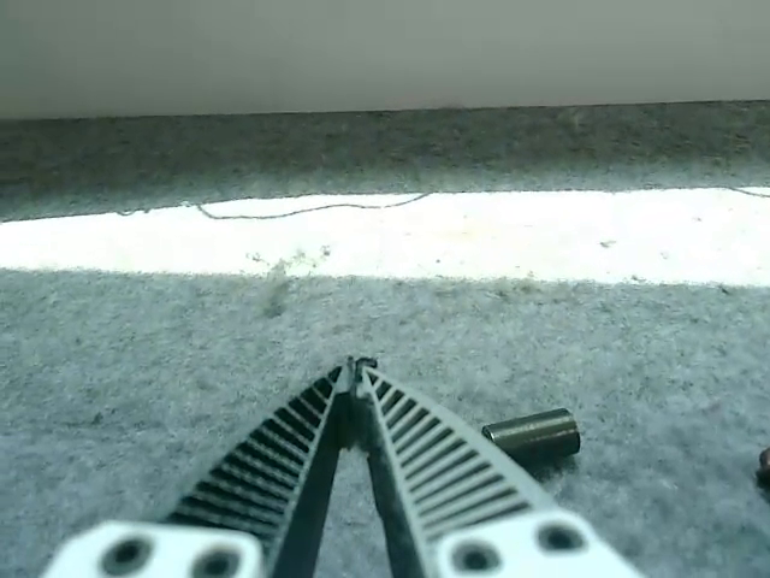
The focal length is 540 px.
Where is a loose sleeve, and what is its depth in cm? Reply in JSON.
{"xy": [532, 432], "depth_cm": 21.0}
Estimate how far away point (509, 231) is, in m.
0.324
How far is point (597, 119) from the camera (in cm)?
41.8
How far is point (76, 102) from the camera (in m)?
0.455
